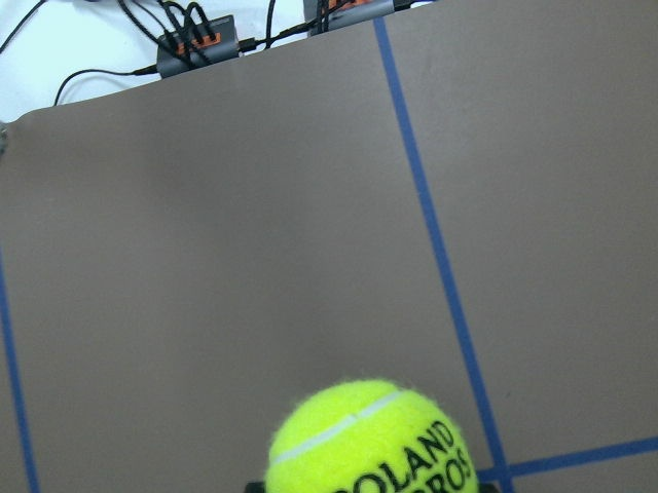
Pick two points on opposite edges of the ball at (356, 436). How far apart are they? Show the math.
Actual size ~ 5.4 cm
Edges: (275, 436), (461, 436)
Size in the image = 461 - 275 = 186 px
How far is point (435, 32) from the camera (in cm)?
41.7
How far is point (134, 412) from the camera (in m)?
0.40
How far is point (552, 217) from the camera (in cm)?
38.6
